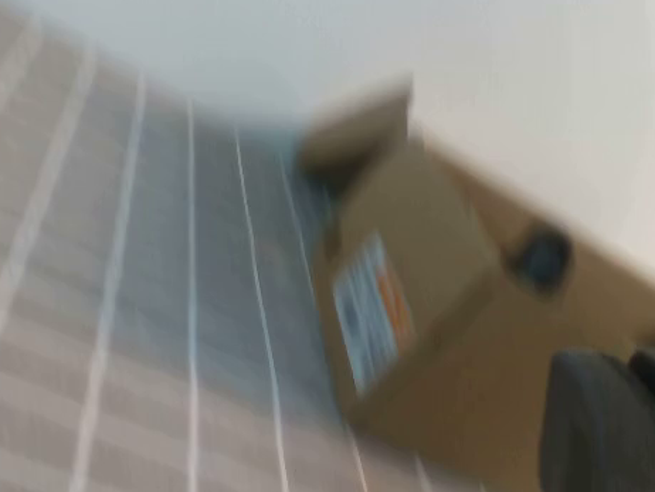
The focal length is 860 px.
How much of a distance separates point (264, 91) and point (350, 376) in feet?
1.205

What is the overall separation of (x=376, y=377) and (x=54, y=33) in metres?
0.414

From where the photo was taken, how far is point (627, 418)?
0.302 ft

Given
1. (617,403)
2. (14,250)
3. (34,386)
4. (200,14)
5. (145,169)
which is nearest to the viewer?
(617,403)

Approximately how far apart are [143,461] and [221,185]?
0.320 metres

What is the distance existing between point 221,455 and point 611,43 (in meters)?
0.575

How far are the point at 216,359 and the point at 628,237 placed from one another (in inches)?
23.68

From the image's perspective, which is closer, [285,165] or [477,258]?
[477,258]

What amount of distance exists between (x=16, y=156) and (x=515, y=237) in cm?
33.9

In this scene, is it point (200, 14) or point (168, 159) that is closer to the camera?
point (168, 159)

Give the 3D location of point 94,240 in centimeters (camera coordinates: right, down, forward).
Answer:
(-12.5, -0.3, 45.9)

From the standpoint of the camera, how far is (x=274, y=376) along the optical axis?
0.457 meters

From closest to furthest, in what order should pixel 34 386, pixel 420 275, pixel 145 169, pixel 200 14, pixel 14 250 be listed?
pixel 34 386 < pixel 14 250 < pixel 420 275 < pixel 145 169 < pixel 200 14

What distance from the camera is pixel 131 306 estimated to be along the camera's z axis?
1.398 ft

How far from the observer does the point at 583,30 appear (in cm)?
77.4

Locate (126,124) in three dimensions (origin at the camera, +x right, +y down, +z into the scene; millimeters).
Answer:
(-145, -89, 619)

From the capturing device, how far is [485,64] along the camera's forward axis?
78.0 centimetres

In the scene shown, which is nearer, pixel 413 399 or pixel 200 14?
pixel 413 399

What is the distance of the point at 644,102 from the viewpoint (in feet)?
2.696

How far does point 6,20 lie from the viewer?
0.641 metres

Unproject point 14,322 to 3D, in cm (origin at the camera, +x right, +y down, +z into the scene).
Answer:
(-13.3, 3.3, 36.2)

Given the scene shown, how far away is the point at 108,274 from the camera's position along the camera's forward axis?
0.439 metres

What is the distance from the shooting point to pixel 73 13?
27.87 inches
